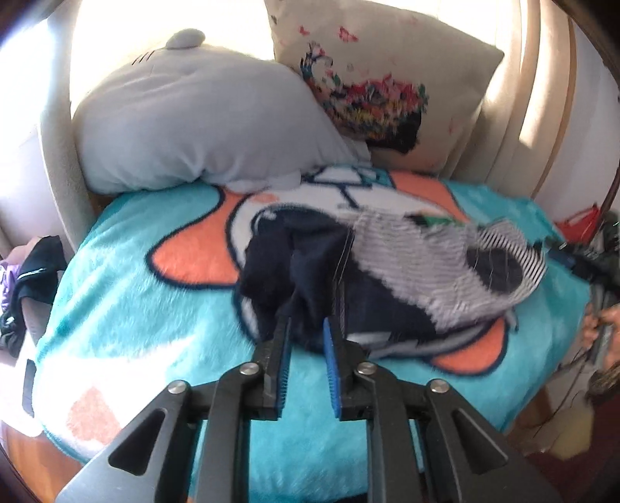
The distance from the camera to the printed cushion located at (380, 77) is 23.6 centimetres.
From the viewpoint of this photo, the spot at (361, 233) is 20.1 centimetres away.
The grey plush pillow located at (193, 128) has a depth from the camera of 21.1 centimetres.
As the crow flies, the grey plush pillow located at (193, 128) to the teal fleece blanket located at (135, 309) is 19.5 centimetres.
